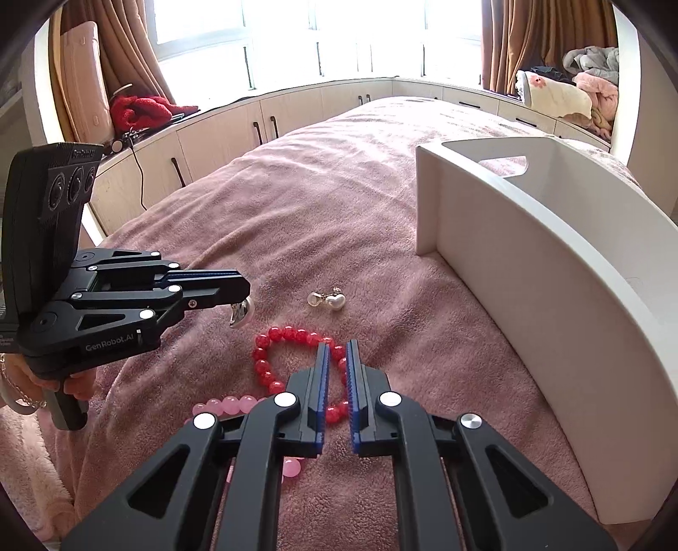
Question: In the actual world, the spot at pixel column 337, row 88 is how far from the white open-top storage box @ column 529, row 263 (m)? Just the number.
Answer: 1.339

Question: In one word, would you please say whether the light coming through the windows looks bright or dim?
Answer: Bright

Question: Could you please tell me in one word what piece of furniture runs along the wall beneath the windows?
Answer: Cabinets

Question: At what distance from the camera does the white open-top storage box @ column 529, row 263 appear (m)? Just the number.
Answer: 0.105

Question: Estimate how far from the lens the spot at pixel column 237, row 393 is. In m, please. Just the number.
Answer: 0.149

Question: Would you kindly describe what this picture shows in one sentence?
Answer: Two black grippers, one of them hand-held, are over a bed with a fuzzy pinkish blanket, where beaded bracelets and small pearl-like jewellery lie beside a white open-top box, with cabinets and bright windows in the background.

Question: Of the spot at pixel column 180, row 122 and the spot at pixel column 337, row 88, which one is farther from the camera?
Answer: spot at pixel column 337, row 88

